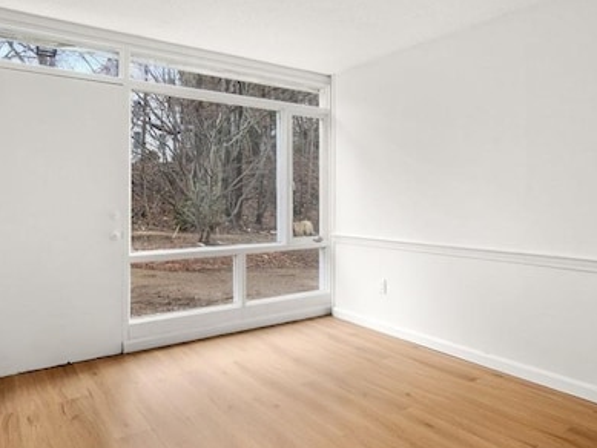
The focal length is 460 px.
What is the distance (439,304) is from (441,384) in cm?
77

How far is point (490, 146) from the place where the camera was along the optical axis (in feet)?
10.8

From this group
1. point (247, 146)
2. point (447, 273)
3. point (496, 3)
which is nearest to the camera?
point (496, 3)

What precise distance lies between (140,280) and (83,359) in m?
0.70

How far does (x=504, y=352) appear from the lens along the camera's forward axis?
3.26 meters

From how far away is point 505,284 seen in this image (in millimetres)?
3227

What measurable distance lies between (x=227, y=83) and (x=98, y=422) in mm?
2840

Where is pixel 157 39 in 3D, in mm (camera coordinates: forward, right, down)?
(3640, -1124, -1481)

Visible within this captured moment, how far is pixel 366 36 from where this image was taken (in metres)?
3.55

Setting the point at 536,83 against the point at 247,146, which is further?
the point at 247,146

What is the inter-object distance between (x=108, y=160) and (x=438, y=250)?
2644mm

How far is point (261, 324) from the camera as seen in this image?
4.33 meters

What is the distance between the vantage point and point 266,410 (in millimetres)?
2716

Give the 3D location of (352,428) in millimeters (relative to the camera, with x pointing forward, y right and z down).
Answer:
(2492, 285, 1073)

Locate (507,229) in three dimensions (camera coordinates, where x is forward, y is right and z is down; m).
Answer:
(3.21, 1.46, 0.03)

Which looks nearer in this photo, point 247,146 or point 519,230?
point 519,230

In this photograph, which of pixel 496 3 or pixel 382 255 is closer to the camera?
pixel 496 3

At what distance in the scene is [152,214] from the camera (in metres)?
3.80

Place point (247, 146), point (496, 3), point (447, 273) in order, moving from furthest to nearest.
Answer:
point (247, 146) → point (447, 273) → point (496, 3)

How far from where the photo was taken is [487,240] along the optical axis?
131 inches

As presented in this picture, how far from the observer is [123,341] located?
143 inches

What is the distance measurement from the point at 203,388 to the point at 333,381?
33.3 inches

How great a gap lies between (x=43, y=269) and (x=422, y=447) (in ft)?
8.86
